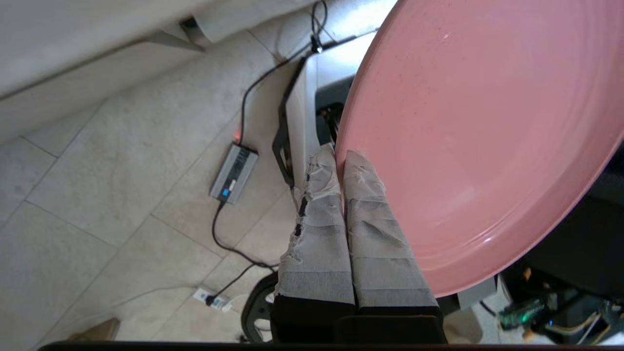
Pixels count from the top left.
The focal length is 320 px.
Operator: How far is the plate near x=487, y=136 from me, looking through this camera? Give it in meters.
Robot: 0.175 m
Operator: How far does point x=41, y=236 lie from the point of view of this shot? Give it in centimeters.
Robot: 107.6 cm
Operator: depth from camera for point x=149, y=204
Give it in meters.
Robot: 1.131 m
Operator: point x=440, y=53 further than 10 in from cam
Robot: No
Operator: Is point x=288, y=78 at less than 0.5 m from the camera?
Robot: No
